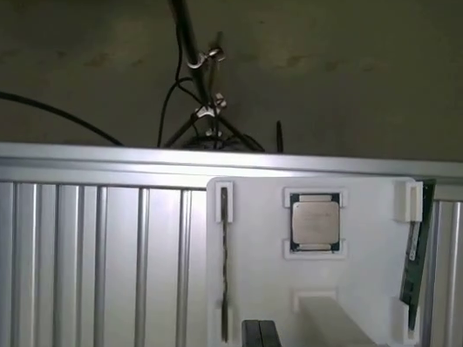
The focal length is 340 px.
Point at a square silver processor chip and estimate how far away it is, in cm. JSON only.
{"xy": [315, 212], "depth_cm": 30.4}
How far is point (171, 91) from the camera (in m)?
1.178
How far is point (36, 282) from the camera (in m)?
0.323
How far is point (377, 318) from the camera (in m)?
0.321
